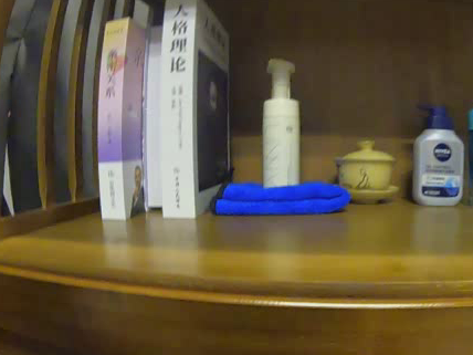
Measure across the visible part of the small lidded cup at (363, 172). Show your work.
Actual span ≈ 6.8 cm
Edges: (338, 175), (394, 169)
Span in the image = √((394 − 338)² + (175 − 169)²) = 56 px
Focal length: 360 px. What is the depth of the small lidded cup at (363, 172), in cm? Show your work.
Distance from the camera = focal length × actual span ÷ span in the image = 360 × 6.8 ÷ 56 = 43.7 cm
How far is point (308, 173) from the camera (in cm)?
50.3
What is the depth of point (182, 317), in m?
0.171
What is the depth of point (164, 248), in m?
0.232
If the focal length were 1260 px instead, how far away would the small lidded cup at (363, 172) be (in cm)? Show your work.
Distance from the camera = focal length × actual span ÷ span in the image = 1260 × 6.8 ÷ 56 = 153.0 cm
